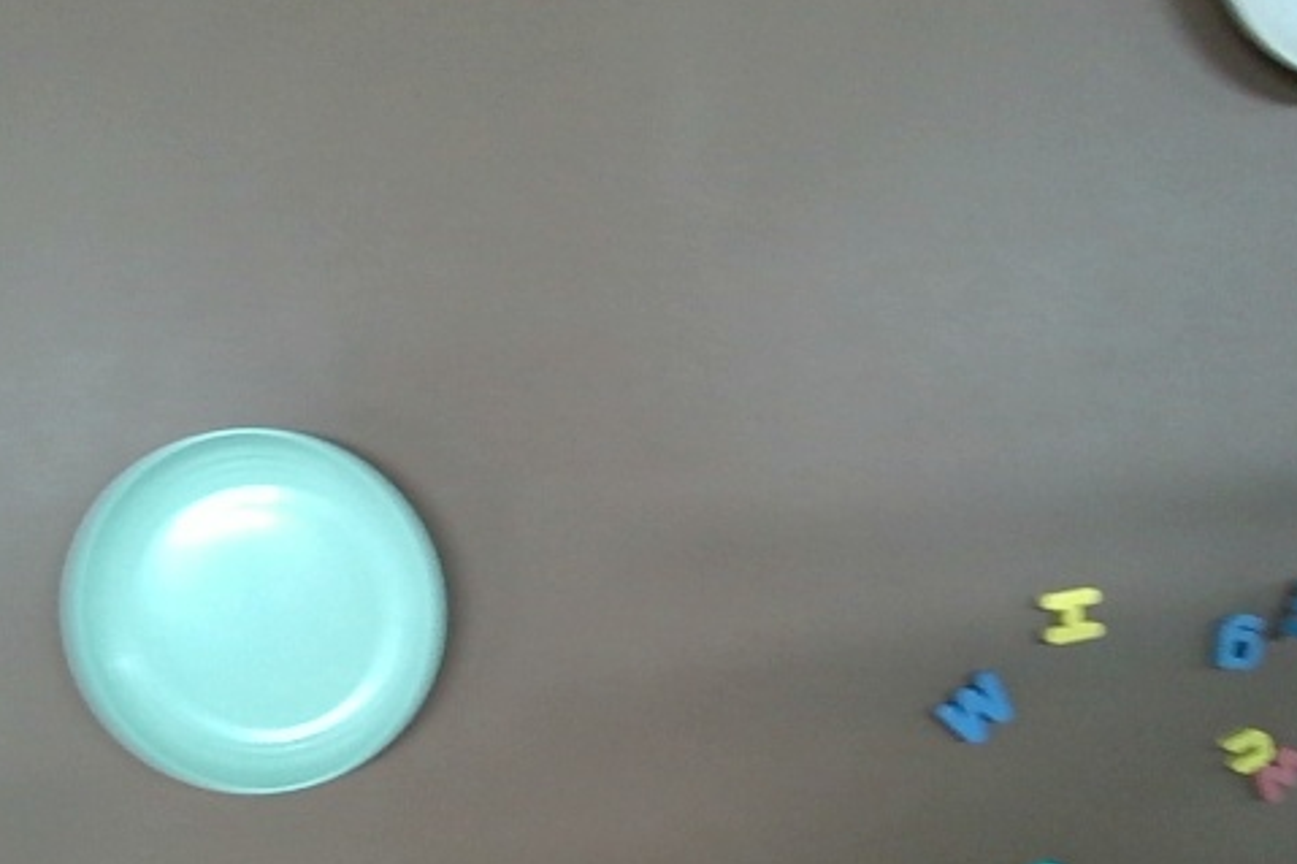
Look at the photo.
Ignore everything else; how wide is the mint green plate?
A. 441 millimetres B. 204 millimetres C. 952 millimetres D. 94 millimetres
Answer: B
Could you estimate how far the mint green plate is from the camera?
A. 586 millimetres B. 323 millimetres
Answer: A
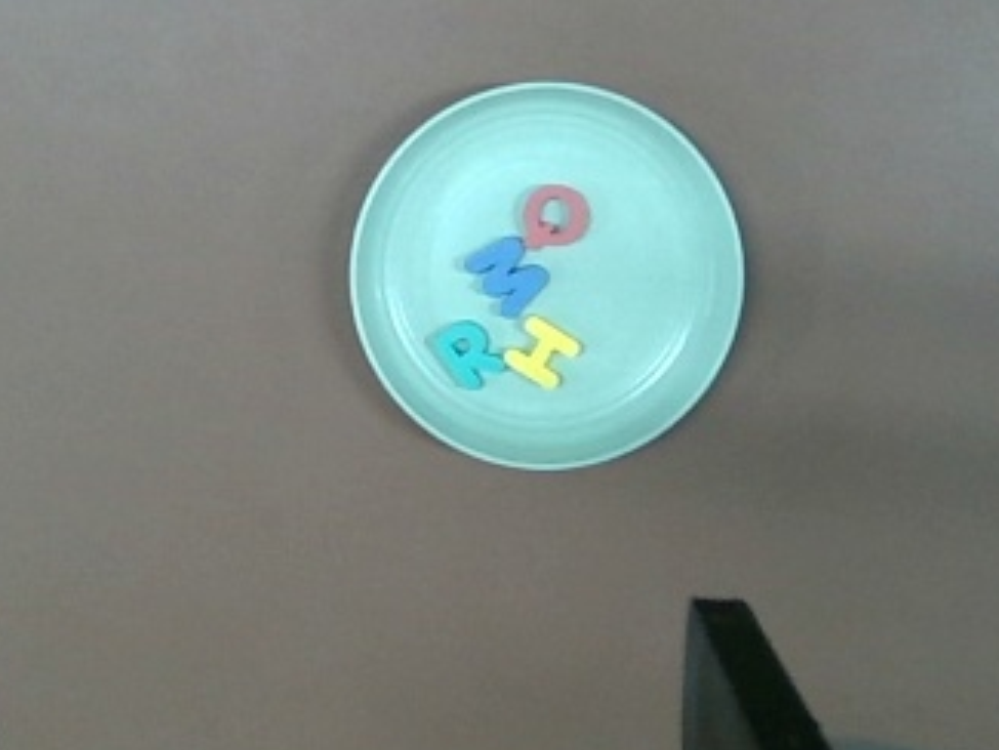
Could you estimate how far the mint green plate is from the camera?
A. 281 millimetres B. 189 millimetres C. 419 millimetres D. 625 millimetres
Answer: D
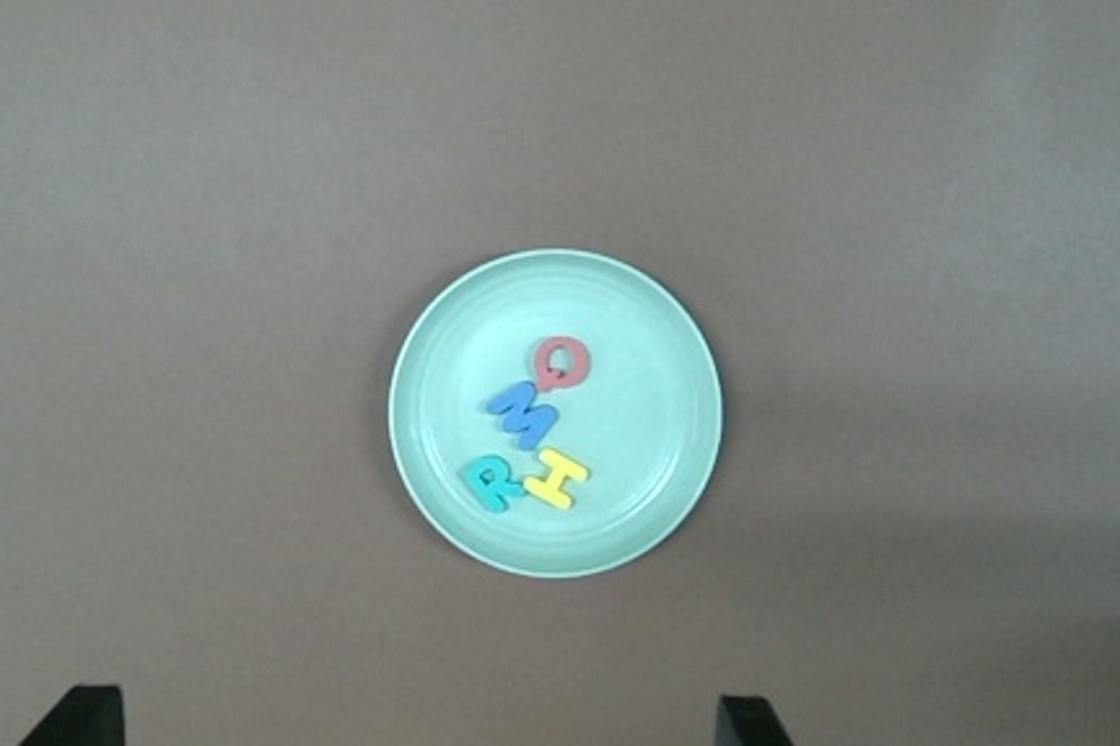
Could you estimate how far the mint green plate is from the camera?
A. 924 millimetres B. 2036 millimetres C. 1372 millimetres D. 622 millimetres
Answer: D
